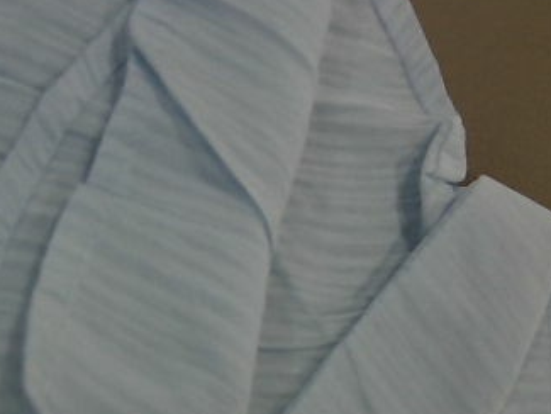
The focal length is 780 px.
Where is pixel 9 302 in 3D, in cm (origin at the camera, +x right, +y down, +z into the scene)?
(-5.4, 1.9, 15.4)

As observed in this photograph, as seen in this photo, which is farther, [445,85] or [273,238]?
[445,85]

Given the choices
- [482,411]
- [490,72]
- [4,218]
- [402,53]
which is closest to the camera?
[4,218]

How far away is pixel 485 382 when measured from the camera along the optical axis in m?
0.22

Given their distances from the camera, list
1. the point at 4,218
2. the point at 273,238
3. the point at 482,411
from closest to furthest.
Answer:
the point at 4,218 < the point at 273,238 < the point at 482,411

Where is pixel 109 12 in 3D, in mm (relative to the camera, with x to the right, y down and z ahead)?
(-41, -48, 194)

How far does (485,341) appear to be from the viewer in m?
0.23

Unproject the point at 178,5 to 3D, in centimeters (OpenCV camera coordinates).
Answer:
(-2.5, -5.2, 20.4)

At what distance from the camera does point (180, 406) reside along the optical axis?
0.542ft

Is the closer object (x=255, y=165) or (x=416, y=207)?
(x=255, y=165)

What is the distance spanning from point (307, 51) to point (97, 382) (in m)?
0.11

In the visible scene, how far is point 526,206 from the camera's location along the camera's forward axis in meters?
0.25

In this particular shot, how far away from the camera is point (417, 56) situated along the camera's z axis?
245 mm

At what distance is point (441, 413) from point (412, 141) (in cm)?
7.8

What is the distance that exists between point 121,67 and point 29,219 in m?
0.05

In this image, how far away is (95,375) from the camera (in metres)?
0.16

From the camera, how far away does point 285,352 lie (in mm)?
194

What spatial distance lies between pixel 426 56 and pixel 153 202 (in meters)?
0.11

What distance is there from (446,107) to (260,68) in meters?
0.07

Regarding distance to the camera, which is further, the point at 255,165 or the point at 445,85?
the point at 445,85

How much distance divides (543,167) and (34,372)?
181 mm

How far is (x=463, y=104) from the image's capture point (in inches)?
9.95

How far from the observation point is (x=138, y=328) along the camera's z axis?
16.7cm
